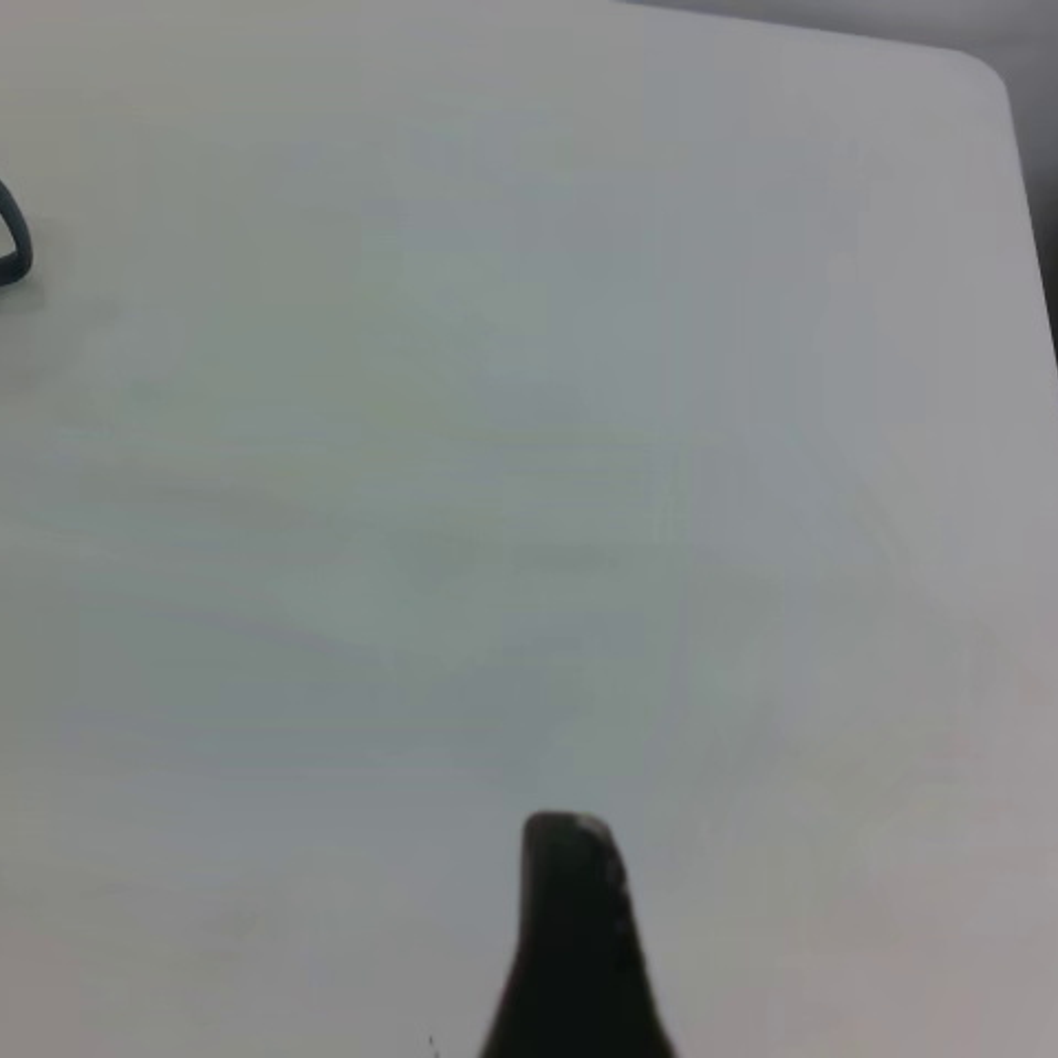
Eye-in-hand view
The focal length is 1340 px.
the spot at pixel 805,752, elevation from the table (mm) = 0
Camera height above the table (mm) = 458
